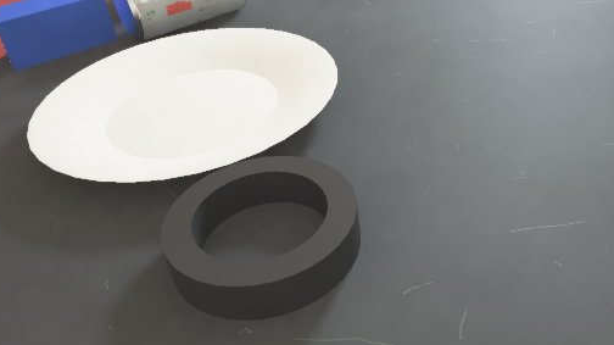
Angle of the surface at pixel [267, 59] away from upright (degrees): 69°
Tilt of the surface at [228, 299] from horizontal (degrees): 90°
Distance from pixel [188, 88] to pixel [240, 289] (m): 0.264 meters
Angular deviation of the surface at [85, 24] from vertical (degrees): 0°
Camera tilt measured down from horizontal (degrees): 36°
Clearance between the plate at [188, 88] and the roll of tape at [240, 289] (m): 0.005 meters
